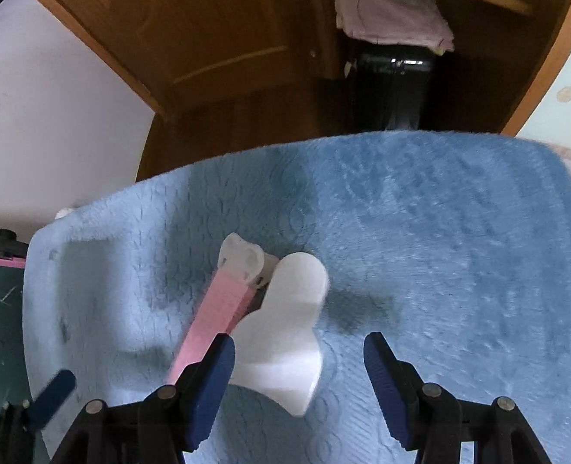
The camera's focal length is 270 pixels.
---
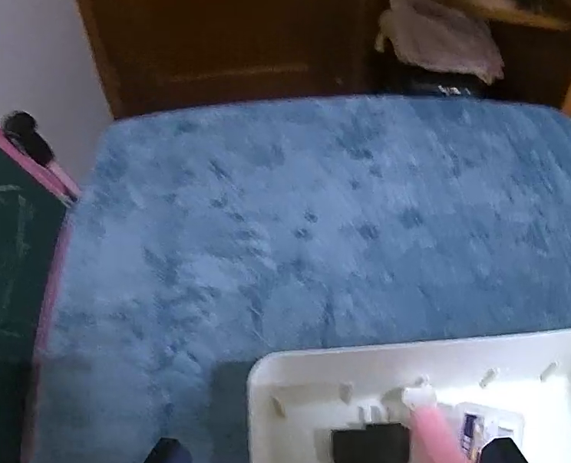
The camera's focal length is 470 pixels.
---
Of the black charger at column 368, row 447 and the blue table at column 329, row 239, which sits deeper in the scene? the blue table
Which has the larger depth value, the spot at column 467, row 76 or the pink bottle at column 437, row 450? the spot at column 467, row 76
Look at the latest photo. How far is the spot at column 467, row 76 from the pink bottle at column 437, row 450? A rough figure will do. 1.02 m
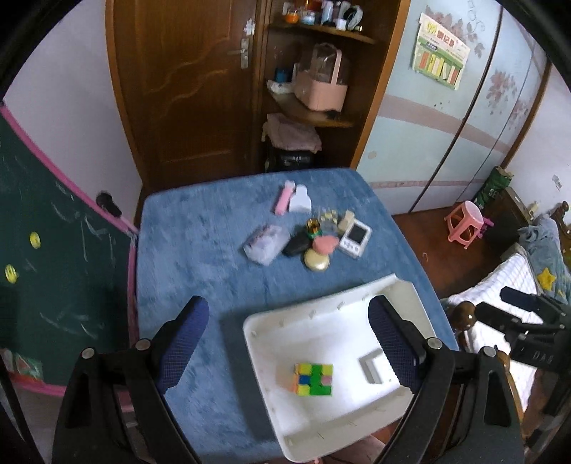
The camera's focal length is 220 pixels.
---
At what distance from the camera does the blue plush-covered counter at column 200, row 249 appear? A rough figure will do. 0.44 m
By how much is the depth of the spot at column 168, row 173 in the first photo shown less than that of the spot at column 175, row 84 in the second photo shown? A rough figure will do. 1.32 m
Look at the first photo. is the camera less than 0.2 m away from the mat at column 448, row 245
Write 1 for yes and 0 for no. 1
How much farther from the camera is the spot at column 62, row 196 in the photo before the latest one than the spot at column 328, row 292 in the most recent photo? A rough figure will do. 0.26 m
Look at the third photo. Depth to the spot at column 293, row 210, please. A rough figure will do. 0.52 m
